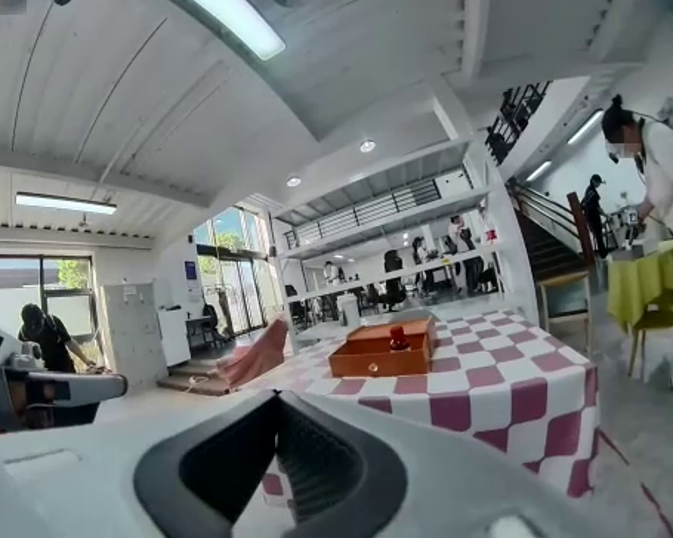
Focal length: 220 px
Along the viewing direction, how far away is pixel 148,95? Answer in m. approximately 1.147 m
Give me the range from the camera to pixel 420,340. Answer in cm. approximately 57.5 cm
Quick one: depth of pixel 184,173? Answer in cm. approximately 229.8 cm
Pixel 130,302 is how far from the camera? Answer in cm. approximately 260.9 cm
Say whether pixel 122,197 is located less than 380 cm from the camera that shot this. yes
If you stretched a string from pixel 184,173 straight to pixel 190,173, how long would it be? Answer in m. approximately 0.077 m
